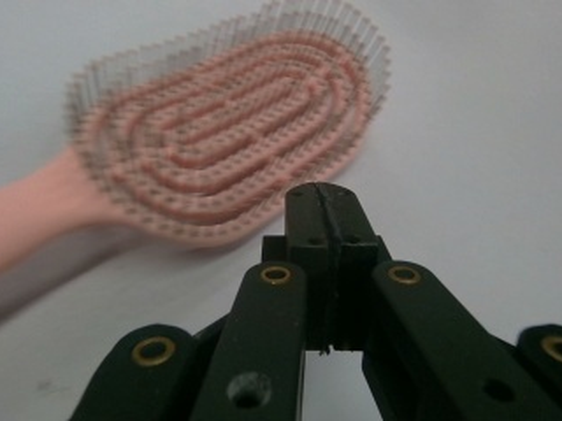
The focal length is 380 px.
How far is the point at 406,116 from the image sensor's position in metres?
0.19

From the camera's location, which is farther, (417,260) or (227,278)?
(417,260)

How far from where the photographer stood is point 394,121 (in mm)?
186

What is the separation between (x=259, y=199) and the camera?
142 mm

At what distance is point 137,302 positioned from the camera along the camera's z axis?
12.2cm

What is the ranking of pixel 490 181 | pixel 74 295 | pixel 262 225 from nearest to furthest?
pixel 74 295, pixel 262 225, pixel 490 181

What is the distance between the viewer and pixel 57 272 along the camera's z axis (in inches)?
4.68

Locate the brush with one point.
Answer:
(230, 132)

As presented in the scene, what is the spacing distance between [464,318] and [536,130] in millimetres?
202

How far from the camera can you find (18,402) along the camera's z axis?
10.3 cm

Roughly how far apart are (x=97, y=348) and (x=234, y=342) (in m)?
0.08

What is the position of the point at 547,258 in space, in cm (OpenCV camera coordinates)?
(12.4, 2.3, 17.8)

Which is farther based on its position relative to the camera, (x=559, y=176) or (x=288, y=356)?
(x=559, y=176)

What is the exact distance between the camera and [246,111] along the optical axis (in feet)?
0.50

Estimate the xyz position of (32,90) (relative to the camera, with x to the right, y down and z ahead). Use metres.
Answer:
(-0.094, -0.046, 0.142)

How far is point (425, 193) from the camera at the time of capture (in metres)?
0.17

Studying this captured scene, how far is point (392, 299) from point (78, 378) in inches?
3.76

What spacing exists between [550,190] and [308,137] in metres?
0.14
